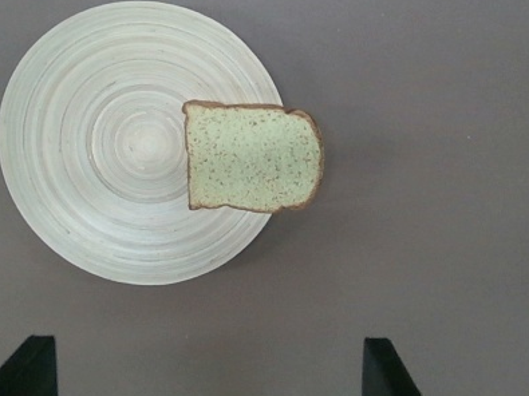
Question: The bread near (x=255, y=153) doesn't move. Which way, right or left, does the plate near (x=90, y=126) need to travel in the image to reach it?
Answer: right

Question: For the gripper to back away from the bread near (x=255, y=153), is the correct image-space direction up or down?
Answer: down

